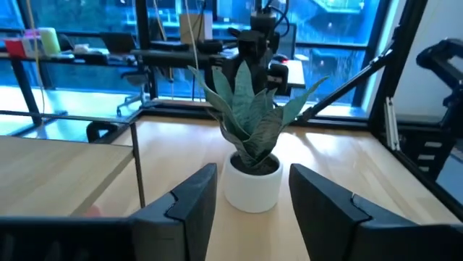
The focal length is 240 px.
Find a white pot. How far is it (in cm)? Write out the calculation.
Location: (251, 191)
Opposite edges: (223, 180), (279, 185)
Size in pixels = sqrt((279 - 223)^2 + (185 - 180)^2) = 56 px
Actual size ≈ 9.6 cm
Distance = focal length * actual size / size in pixels = 240 * 9.6 / 56 = 41.1 cm
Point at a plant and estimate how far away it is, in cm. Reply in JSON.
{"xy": [240, 119], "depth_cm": 35.7}
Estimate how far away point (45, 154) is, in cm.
26.1
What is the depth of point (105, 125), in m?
0.624
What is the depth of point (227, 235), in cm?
35.2
